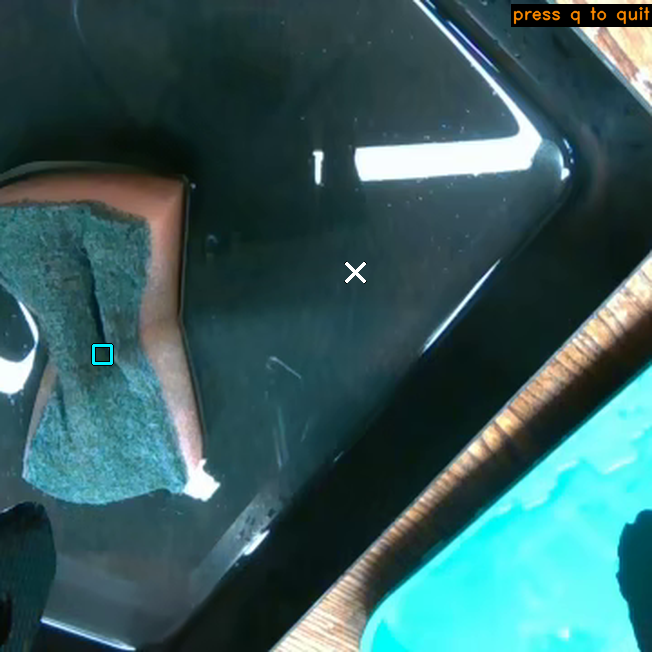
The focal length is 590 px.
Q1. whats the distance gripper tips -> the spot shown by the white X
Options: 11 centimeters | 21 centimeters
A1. 11 centimeters

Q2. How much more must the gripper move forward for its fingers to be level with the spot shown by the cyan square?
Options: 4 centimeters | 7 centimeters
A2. 7 centimeters

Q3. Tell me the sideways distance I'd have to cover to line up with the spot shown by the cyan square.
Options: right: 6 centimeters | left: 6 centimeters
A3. left: 6 centimeters

